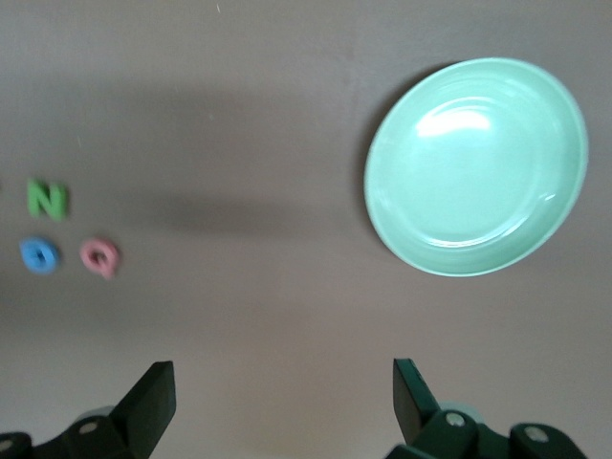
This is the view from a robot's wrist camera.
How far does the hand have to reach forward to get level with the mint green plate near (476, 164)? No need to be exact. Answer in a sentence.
Measured along the approach axis, the fingertips are short of the mint green plate near (476, 164) by 19 centimeters.
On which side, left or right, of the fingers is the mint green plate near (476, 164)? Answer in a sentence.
For alignment with the mint green plate near (476, 164), the direction of travel is right.
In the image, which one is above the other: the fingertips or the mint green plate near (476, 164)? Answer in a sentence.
The mint green plate near (476, 164) appears above the fingertips in the image.
